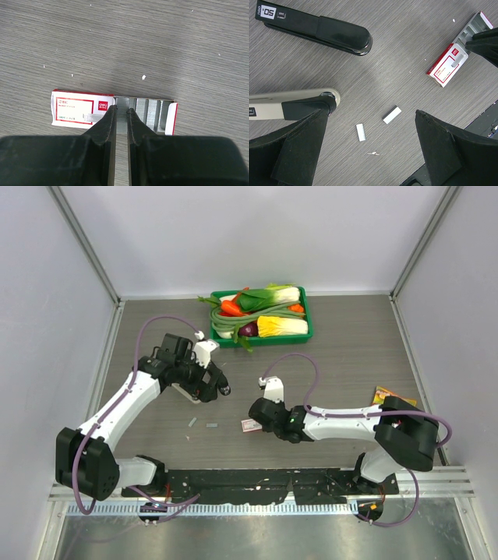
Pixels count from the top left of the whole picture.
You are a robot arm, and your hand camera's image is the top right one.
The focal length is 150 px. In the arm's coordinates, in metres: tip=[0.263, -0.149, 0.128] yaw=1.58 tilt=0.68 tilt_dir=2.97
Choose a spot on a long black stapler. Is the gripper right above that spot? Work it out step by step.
Long black stapler: pixel (319, 29)
Going straight down, the gripper lands at: (361, 90)
Offset right in the image ≈ -0.052 m
Offset up in the image ≈ 0.085 m
Image right, in the arm's axes = (cos(yaw), sin(yaw)) = (cos(1.58), sin(1.58)) = (-0.009, 1.000)
Image up, in the arm's axes = (-sin(yaw), cos(yaw)) = (-1.000, -0.009)
Move = offset right · image right + offset up · image up = -0.052 · (-0.009, 1.000) + 0.085 · (-1.000, -0.009) = (-0.085, -0.053) m
Goal = tip + move = (0.263, -0.149) + (-0.085, -0.053) = (0.178, -0.202) m
Distance to move = √((-0.085)² + (-0.053)²) = 0.100 m
Lined up (within 0.02 m)? 0.100 ≥ 0.02, so no
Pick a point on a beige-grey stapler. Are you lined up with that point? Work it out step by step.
Beige-grey stapler: pixel (288, 102)
Going straight down, the gripper lands at: (361, 90)
Offset right in the image ≈ -0.098 m
Offset up in the image ≈ -0.002 m
Image right, in the arm's axes = (cos(yaw), sin(yaw)) = (cos(1.58), sin(1.58)) = (-0.009, 1.000)
Image up, in the arm's axes = (-sin(yaw), cos(yaw)) = (-1.000, -0.009)
Move = offset right · image right + offset up · image up = -0.098 · (-0.009, 1.000) + (-0.002) · (-1.000, -0.009) = (0.003, -0.098) m
Goal = tip + move = (0.263, -0.149) + (0.003, -0.098) = (0.266, -0.247) m
Distance to move = √(0.003² + (-0.098)²) = 0.098 m
Lined up (within 0.02 m)? 0.098 ≥ 0.02, so no
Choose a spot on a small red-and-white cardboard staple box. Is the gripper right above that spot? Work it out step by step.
Small red-and-white cardboard staple box: pixel (445, 66)
Going straight down, the gripper lands at: (361, 90)
Offset right in the image ≈ 0.145 m
Offset up in the image ≈ 0.042 m
Image right, in the arm's axes = (cos(yaw), sin(yaw)) = (cos(1.58), sin(1.58)) = (-0.009, 1.000)
Image up, in the arm's axes = (-sin(yaw), cos(yaw)) = (-1.000, -0.009)
Move = offset right · image right + offset up · image up = 0.145 · (-0.009, 1.000) + 0.042 · (-1.000, -0.009) = (-0.043, 0.145) m
Goal = tip + move = (0.263, -0.149) + (-0.043, 0.145) = (0.220, -0.004) m
Distance to move = √((-0.043)² + 0.145²) = 0.151 m
Lined up (within 0.02 m)? 0.151 ≥ 0.02, so no
